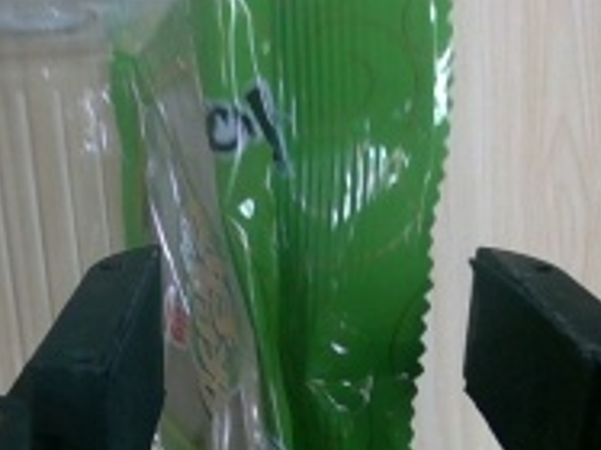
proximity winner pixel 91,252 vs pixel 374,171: pixel 374,171
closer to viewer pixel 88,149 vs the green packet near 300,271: the green packet near 300,271
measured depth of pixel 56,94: 21.1 centimeters
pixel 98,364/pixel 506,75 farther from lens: pixel 506,75
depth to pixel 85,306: 8.3 centimeters
